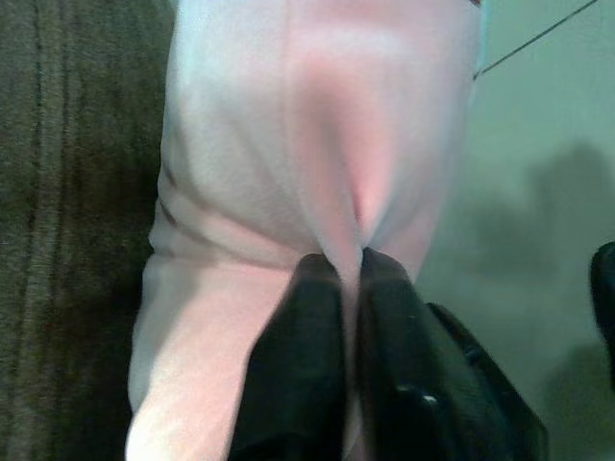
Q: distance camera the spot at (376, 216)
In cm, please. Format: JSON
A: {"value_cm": 9}
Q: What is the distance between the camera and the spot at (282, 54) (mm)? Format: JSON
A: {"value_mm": 80}
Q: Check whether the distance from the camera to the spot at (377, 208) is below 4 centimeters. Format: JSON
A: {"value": false}
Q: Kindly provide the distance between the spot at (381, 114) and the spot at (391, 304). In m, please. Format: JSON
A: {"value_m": 0.04}
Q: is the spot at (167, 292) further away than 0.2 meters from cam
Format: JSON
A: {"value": false}
